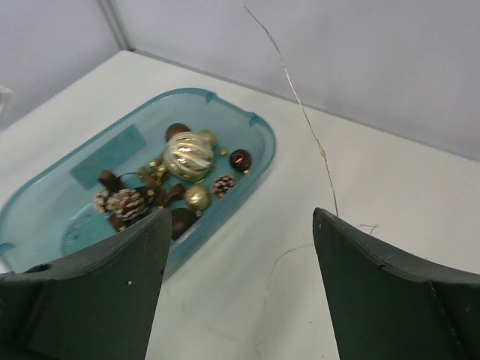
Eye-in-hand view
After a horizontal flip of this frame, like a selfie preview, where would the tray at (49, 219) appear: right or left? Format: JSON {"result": "right"}
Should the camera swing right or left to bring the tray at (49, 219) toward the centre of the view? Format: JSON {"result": "left"}
